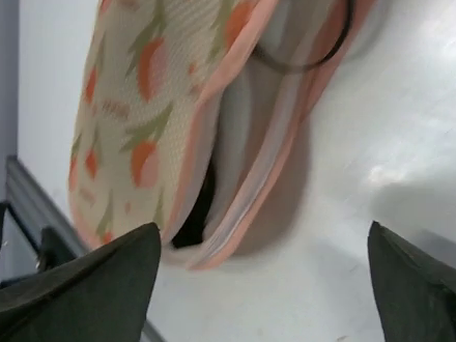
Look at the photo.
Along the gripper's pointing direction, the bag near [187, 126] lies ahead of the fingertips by five centimetres.
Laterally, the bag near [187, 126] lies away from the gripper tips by three centimetres left.
